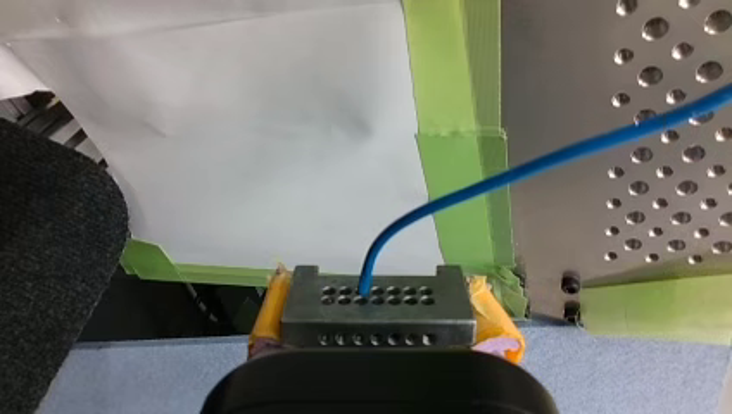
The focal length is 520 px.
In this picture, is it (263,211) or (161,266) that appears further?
(161,266)

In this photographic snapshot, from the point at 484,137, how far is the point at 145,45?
0.632 feet

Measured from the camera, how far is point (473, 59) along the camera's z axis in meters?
0.225

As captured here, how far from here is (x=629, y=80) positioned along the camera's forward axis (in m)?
0.213

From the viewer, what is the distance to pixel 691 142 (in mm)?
226

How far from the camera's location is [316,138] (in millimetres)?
288

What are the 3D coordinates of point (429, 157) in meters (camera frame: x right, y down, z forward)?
(0.032, -0.033, 0.272)

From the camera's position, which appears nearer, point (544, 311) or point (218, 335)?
point (544, 311)

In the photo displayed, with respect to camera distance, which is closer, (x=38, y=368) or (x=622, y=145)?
(x=622, y=145)

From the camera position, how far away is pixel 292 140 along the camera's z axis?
0.296 meters

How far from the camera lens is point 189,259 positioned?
429 millimetres

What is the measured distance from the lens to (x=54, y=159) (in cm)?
37.5

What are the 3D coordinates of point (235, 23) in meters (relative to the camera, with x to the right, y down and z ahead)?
(-0.065, -0.097, 0.254)

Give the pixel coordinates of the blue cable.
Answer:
[518, 169]

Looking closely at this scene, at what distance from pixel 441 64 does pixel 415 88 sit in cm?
1.8

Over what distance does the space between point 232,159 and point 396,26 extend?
0.149 meters

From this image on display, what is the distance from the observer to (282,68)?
0.262 metres

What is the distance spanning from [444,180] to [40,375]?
0.270m
